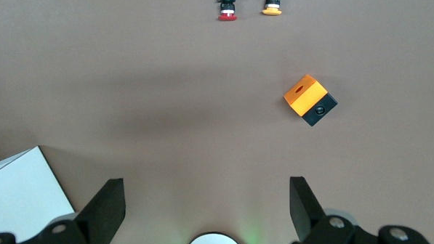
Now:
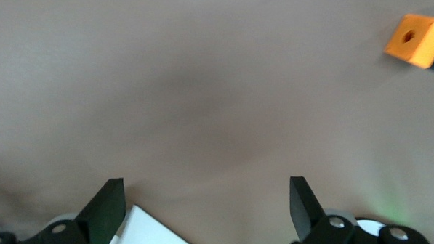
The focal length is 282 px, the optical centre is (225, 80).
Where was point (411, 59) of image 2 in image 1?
[292, 105]
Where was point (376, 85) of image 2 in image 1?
[270, 121]
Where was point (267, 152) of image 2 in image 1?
[166, 143]
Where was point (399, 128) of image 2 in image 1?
[278, 165]
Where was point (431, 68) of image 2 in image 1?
[304, 117]
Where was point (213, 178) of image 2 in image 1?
[114, 148]
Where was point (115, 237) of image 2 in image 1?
[5, 164]
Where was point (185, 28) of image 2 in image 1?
[139, 16]
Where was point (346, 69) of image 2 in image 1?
[250, 98]
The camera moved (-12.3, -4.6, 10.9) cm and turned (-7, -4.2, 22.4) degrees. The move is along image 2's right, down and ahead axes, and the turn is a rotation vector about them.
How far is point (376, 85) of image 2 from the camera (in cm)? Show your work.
Match in image 1: (270, 121)
Lens distortion: small
Without the rotation = (270, 121) rotated by (7, 4.2, -22.4) degrees = (296, 63)
Disparity in x = 296 - 376 = -80 px
Pixels from centre = 296 - 225 = 71 px
Depth = (focal length * move right - pixels from centre * move ahead) / disparity = (282 * (-12.3) - 71 * 10.9) / (-80) = (-3468.6 - 773.9) / (-80) = -4242.5 / (-80) = 53.0 cm
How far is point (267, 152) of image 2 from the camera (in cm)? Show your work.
Match in image 1: (166, 143)
Lens distortion: small
Without the rotation = (166, 143) rotated by (7, 4.2, -22.4) degrees = (209, 121)
Disparity in x = 209 - 267 = -58 px
Pixels from centre = 209 - 225 = -16 px
Depth = (focal length * move right - pixels from centre * move ahead) / disparity = (282 * (-12.3) - (-16) * 10.9) / (-58) = (-3468.6 - (-174.4)) / (-58) = -3294.2 / (-58) = 56.8 cm
